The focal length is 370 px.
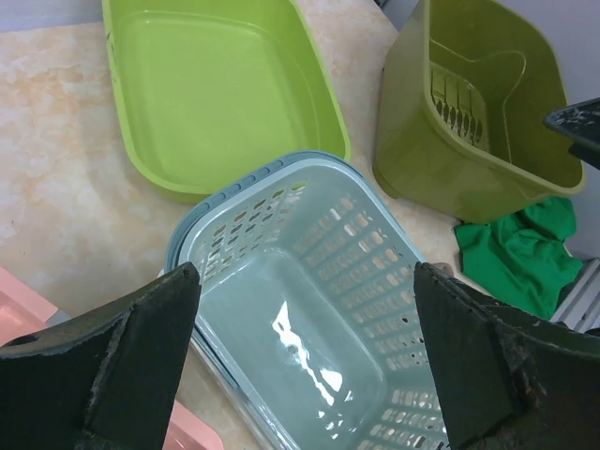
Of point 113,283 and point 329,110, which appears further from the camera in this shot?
point 329,110

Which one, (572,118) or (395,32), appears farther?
(395,32)

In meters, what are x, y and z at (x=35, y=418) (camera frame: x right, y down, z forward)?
(-0.047, 0.034, 0.063)

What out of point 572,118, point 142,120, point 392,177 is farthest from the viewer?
point 392,177

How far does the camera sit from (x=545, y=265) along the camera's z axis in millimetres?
632

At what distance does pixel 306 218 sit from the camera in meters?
0.399

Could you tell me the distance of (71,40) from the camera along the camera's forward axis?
48.0cm

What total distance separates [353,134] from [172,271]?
520 mm

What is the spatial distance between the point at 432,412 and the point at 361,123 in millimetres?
451

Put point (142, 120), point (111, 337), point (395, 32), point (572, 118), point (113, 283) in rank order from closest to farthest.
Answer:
1. point (111, 337)
2. point (572, 118)
3. point (113, 283)
4. point (142, 120)
5. point (395, 32)

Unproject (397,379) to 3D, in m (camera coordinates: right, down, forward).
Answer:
(0.109, 0.180, 0.428)

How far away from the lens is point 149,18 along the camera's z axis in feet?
1.744

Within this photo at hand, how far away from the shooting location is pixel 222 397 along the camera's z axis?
0.381 meters

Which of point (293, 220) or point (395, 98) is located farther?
point (395, 98)

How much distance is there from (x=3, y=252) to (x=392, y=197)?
1.631ft

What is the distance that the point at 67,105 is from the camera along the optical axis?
444 mm

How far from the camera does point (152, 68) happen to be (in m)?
0.511

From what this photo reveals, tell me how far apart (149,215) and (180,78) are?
0.220m

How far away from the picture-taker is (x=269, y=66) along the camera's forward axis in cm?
59.7

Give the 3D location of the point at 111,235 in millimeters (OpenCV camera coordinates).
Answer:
(-215, 11, 404)

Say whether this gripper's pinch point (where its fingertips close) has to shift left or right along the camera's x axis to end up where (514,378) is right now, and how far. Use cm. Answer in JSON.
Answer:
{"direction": "right", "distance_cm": 4.3}

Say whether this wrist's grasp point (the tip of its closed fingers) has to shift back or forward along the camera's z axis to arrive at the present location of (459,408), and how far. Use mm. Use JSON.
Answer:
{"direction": "back", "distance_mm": 45}

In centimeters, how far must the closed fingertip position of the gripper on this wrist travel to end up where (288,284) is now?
31.7

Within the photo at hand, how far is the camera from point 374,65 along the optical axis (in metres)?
0.701

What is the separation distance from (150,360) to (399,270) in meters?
0.283

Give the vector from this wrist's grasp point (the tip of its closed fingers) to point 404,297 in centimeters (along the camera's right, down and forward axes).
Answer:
(9.9, 5.3, 21.8)

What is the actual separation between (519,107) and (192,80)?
1.900 feet
